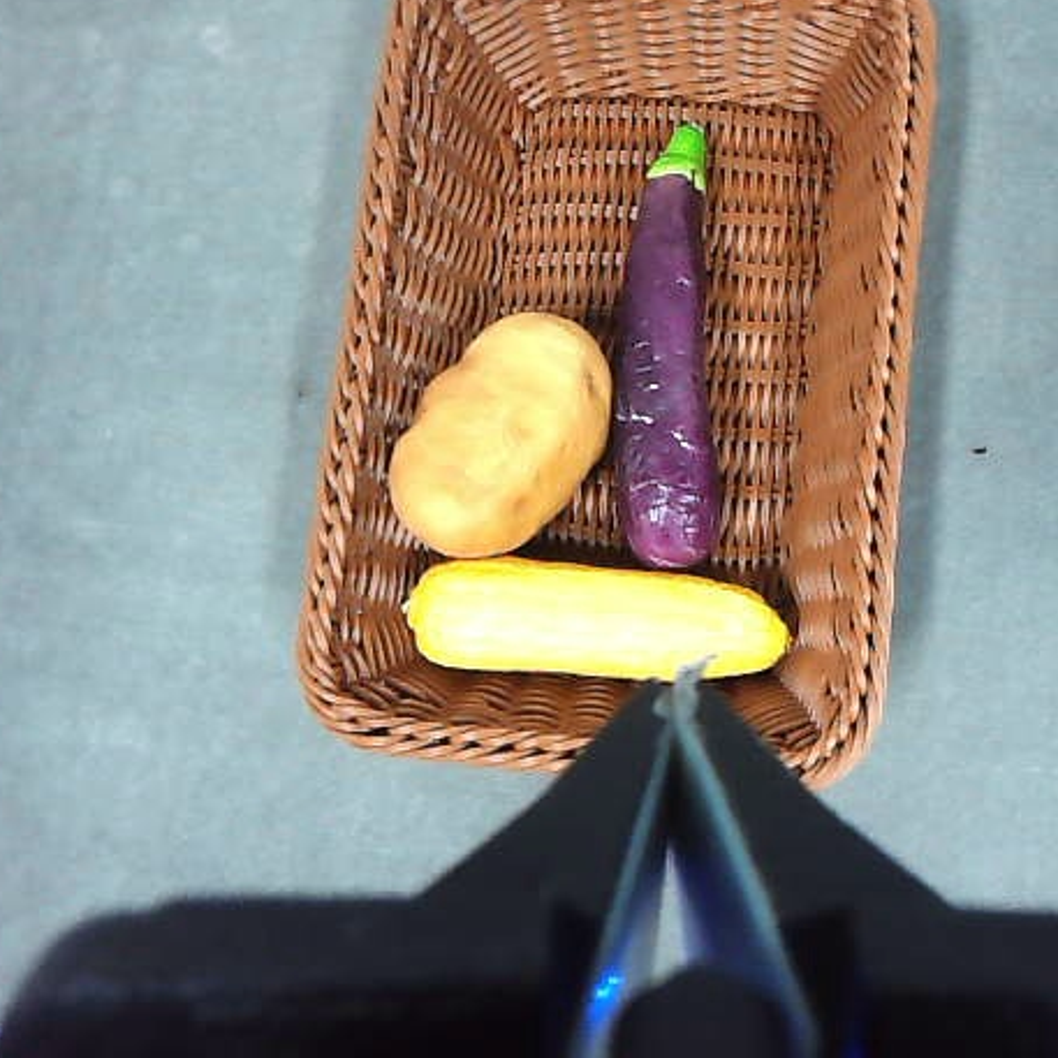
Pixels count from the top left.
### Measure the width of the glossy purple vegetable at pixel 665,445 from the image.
I'd put it at 3.0 cm.

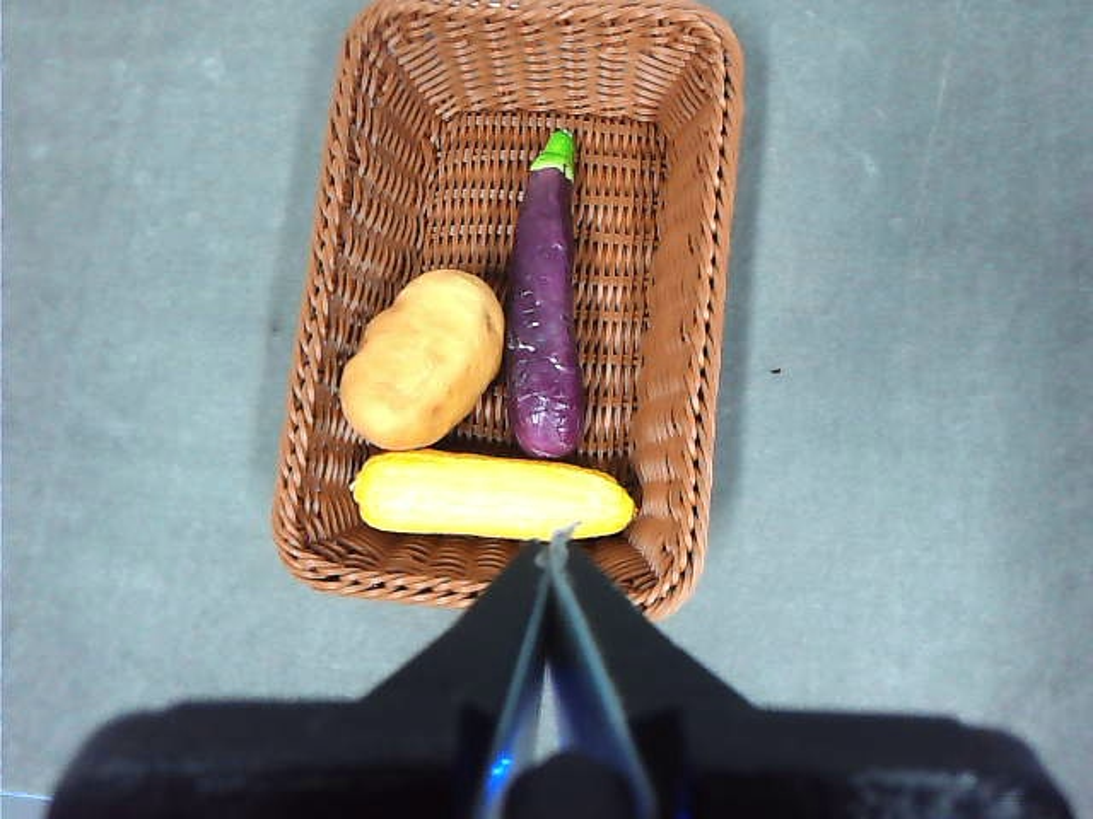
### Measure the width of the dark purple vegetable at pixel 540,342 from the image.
I'd put it at 3.0 cm.

